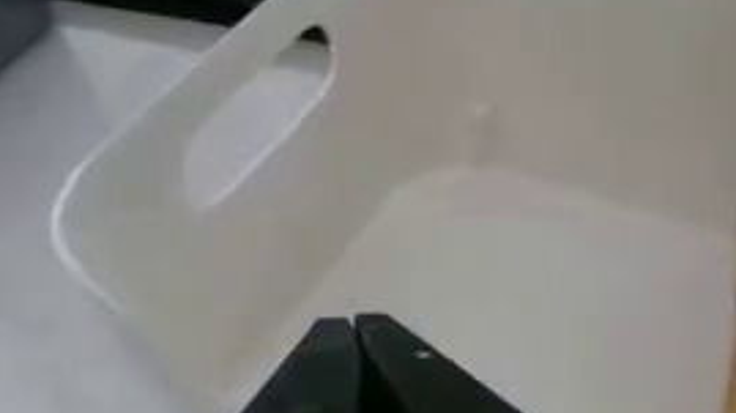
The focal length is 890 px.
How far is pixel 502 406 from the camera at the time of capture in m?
0.081

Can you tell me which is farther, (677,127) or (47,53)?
(47,53)

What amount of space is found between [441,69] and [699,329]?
91 mm

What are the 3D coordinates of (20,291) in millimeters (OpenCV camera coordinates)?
(-102, 25, 249)

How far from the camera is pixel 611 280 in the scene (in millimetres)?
229

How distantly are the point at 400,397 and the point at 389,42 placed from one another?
160 mm

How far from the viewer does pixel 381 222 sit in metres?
0.251

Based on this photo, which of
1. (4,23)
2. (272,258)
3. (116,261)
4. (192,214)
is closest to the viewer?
(116,261)

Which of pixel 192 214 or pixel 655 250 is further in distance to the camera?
pixel 655 250

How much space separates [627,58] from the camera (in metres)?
0.222

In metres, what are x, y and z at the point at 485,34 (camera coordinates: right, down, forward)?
(0.030, -0.045, 0.234)

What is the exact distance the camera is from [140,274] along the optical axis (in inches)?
6.91

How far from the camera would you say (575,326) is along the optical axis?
220 millimetres

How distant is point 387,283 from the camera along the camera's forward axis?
236mm

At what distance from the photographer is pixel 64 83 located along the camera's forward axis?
325 mm

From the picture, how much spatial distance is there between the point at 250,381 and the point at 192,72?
82 mm

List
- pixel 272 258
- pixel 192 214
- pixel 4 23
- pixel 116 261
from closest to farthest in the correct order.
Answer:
pixel 116 261, pixel 192 214, pixel 272 258, pixel 4 23

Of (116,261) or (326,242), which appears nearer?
(116,261)

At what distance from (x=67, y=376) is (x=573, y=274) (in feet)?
0.436

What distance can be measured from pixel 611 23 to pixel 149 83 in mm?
171

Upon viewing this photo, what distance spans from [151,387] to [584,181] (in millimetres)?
129

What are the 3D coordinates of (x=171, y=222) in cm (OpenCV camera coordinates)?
(-4.1, 0.3, 18.1)

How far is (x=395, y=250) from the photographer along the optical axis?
0.799 feet
